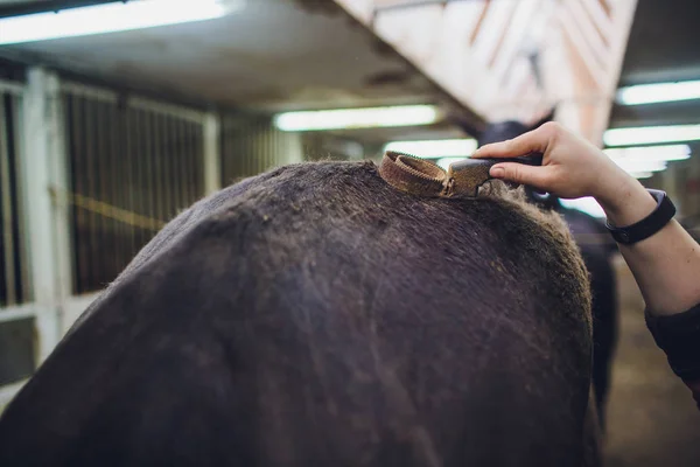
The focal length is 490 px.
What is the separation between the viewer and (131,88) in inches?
212

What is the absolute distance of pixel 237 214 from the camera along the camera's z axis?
81cm

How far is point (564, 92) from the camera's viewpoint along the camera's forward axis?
7.02 meters

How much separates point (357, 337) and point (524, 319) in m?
0.32

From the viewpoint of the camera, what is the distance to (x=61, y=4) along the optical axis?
2.29 m

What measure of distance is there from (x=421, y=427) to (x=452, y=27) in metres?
5.32

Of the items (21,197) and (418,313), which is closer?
(418,313)

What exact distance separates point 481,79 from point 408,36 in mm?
2464

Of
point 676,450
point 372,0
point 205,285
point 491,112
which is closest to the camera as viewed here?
point 205,285

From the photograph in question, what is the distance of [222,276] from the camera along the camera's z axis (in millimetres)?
748

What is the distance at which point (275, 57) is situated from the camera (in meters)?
4.60

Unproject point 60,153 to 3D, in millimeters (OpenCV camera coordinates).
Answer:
(-2716, -749, 4598)

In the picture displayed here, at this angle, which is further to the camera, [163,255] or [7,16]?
[7,16]

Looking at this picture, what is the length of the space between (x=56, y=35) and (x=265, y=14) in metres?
1.45

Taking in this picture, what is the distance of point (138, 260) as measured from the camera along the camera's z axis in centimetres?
108

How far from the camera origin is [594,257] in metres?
3.13

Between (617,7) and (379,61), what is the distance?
7.07 ft

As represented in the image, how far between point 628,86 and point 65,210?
646 cm

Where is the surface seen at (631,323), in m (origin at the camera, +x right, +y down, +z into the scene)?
(5.37, 1.72, 9.36)

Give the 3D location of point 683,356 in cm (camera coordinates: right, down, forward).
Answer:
(77, 28, 113)

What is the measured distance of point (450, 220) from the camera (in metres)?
0.96

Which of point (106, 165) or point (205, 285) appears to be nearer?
point (205, 285)

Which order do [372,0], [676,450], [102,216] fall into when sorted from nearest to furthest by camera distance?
[372,0], [676,450], [102,216]
